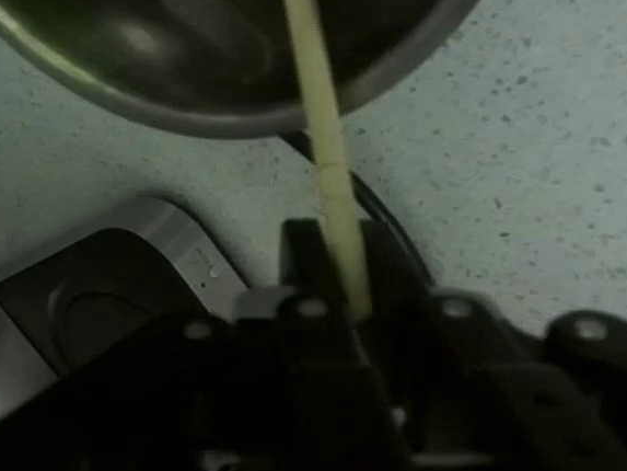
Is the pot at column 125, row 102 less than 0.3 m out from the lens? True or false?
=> true
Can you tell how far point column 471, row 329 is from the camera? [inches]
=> 5.1 in
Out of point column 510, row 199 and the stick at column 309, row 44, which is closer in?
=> the stick at column 309, row 44
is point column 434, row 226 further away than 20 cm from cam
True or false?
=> true
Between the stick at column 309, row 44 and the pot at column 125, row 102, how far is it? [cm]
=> 5.6 cm
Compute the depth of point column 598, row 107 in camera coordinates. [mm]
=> 251 mm
